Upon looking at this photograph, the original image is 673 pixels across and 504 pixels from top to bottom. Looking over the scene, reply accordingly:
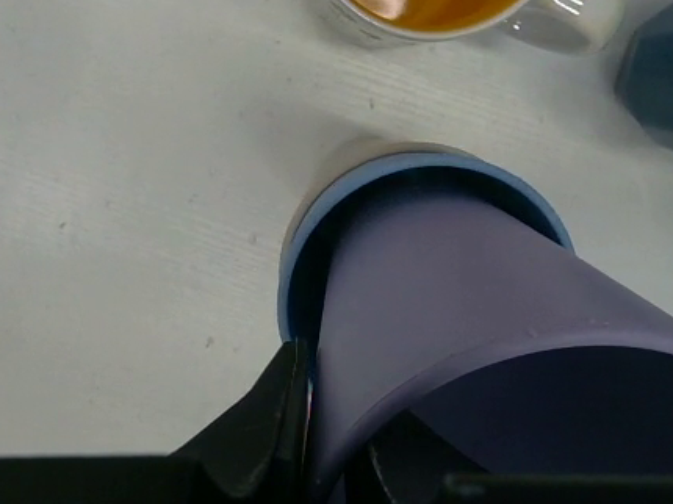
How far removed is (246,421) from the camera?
78 mm

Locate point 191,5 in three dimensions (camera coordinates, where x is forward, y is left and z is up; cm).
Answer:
(29.0, 7.0, 11.9)

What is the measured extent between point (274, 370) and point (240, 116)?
234 millimetres

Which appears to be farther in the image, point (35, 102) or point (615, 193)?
point (615, 193)

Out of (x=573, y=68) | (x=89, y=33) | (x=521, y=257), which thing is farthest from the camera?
(x=573, y=68)

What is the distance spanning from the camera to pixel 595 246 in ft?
1.15

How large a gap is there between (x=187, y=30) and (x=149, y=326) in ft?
0.54

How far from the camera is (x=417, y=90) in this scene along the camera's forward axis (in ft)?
1.03

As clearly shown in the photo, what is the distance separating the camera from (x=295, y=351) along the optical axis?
0.355 ft

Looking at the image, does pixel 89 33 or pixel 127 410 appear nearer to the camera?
pixel 89 33

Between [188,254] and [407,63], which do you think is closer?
[407,63]

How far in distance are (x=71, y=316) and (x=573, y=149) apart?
0.957 feet

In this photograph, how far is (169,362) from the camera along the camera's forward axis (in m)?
0.36

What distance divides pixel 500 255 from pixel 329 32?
0.21m

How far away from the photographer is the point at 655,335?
3.27 inches

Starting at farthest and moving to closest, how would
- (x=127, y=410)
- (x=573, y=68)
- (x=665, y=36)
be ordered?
1. (x=127, y=410)
2. (x=573, y=68)
3. (x=665, y=36)

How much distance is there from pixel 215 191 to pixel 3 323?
0.472ft

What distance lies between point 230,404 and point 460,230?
0.236ft

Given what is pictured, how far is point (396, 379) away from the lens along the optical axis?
8.2cm

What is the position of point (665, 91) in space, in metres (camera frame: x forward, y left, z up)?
(0.260, -0.140, 0.068)

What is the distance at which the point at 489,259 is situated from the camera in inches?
4.53

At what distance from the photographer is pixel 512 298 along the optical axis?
96 millimetres

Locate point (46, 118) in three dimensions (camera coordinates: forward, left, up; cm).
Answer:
(30.4, 14.7, 6.8)
